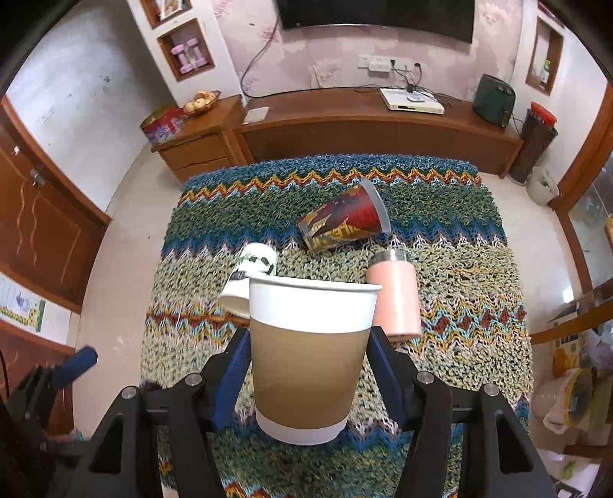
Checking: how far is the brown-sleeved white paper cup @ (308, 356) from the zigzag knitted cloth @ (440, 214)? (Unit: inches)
14.4in
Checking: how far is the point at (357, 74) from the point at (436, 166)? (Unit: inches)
46.0in
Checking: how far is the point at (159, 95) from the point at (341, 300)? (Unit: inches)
123.6in
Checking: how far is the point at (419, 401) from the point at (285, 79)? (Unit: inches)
64.0in
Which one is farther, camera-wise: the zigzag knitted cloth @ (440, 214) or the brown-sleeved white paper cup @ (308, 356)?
the zigzag knitted cloth
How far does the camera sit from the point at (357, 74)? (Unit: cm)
104.0cm
